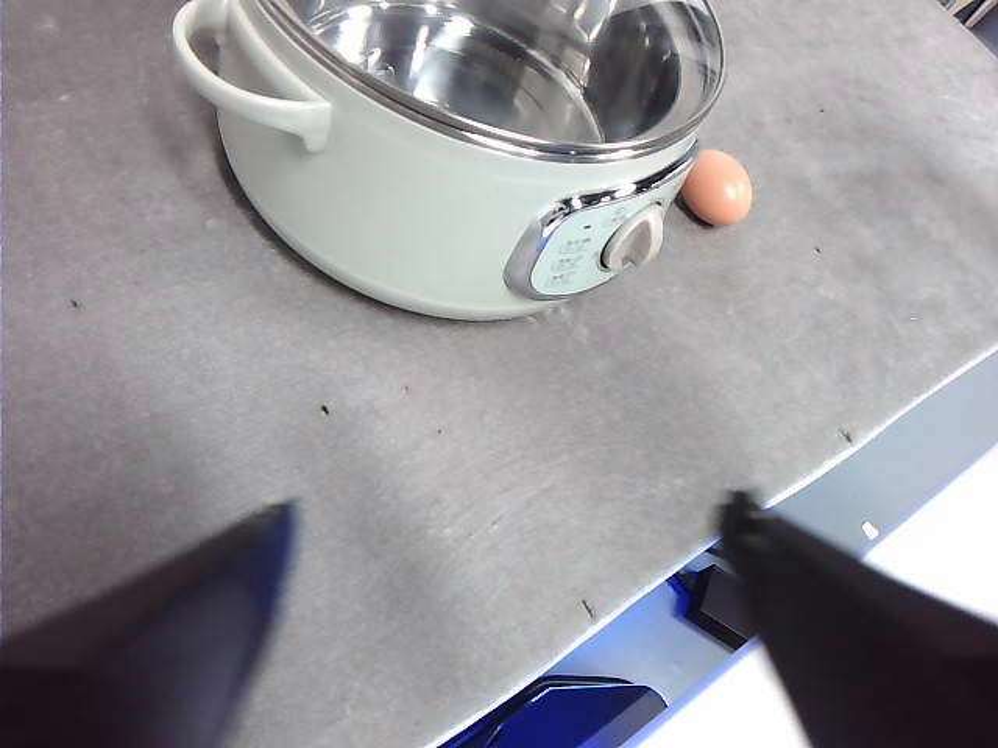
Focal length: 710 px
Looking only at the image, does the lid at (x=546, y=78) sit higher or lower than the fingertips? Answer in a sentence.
The lid at (x=546, y=78) is higher in the image.
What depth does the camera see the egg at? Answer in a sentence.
I'd estimate 488 mm.
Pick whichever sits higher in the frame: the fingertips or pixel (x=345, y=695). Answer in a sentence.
The fingertips are higher in the frame.
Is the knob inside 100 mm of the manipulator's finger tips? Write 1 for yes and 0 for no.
0
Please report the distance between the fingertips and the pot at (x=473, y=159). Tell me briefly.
184 mm, roughly.
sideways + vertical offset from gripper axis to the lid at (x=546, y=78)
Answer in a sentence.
You'd move 23 mm right and 91 mm up.
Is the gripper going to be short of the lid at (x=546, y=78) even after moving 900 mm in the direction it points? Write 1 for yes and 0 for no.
0
